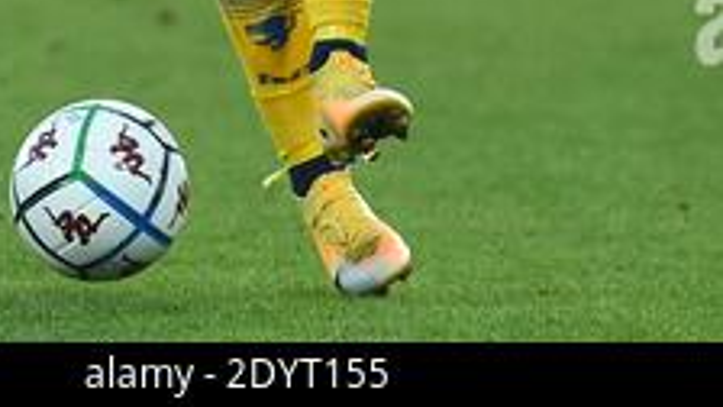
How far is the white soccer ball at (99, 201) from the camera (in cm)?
1257.8
